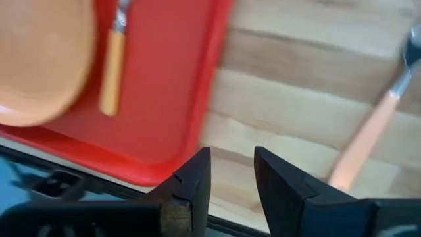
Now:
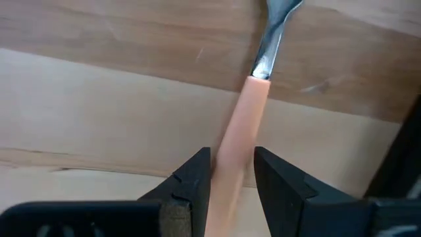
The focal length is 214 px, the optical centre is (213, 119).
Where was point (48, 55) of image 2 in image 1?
[287, 85]
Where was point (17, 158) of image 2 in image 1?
[258, 127]
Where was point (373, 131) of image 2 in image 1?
out of view
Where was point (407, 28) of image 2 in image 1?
out of view
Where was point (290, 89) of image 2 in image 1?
[402, 106]
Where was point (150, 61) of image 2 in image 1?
[329, 89]
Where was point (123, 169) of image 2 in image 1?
[302, 139]
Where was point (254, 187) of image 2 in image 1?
[373, 161]
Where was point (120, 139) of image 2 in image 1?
[305, 124]
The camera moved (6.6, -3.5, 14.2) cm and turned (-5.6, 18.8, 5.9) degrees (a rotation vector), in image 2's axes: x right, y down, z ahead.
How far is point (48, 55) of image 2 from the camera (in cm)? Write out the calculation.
Same point in image 1: (287, 85)
Lens distortion: small
Without the rotation = (287, 85) rotated by (5.6, -18.8, -5.9) degrees = (210, 62)
Disparity in x = 210 - 48 = 162 px
Pixels from centre = 210 - 213 = -3 px
Depth = (focal length * move right - pixels from centre * move ahead) / disparity = (214 * 6.6 - (-3) * 14.2) / 162 = (1412.4 - (-42.6)) / 162 = 1455 / 162 = 9.0 cm
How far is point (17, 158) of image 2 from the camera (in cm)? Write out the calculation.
Same point in image 1: (258, 127)
Lens distortion: small
Without the rotation = (258, 127) rotated by (5.6, -18.8, -5.9) degrees = (187, 105)
Disparity in x = 187 - 17 = 170 px
Pixels from centre = 187 - 213 = -26 px
Depth = (focal length * move right - pixels from centre * move ahead) / disparity = (214 * 6.6 - (-26) * 14.2) / 170 = (1412.4 - (-369.2)) / 170 = 1781.6 / 170 = 10.5 cm
